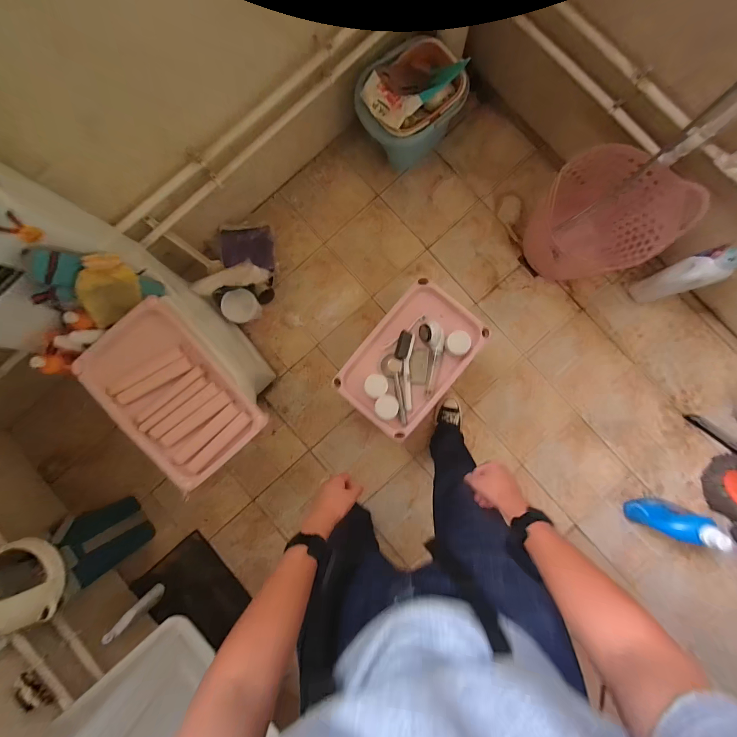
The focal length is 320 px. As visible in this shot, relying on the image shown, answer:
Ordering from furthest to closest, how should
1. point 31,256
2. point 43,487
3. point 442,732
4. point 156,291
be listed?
1. point 43,487
2. point 156,291
3. point 31,256
4. point 442,732

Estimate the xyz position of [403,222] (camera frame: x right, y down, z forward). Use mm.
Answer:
(143, -601, 1301)

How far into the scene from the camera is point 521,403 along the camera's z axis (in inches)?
49.23

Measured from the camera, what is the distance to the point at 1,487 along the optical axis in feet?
3.516

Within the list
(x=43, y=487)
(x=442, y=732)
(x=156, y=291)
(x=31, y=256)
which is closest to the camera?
(x=442, y=732)

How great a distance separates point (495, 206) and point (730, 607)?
5.653 ft

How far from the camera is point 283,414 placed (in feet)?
4.177

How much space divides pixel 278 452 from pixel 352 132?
4.322 ft

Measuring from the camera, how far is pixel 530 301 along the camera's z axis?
4.210ft

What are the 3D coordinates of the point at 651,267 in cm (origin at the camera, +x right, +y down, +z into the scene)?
(104.3, -37.1, 116.7)

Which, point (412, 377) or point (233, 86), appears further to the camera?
point (233, 86)

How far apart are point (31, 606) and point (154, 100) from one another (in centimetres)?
150.4

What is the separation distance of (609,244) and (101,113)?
5.569ft

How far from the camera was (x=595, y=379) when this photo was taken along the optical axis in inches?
49.29

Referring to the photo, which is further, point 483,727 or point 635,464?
point 635,464

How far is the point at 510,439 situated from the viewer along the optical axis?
124.0 cm

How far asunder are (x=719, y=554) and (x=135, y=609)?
2125 millimetres

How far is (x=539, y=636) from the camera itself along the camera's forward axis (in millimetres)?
410

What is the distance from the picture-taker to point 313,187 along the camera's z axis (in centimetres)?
131.0

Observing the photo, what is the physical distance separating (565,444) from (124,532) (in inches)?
64.74

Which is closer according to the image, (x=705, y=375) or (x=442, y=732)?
(x=442, y=732)

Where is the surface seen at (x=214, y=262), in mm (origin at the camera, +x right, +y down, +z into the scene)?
(-590, -407, 1213)

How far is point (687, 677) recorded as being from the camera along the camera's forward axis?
26.4 cm
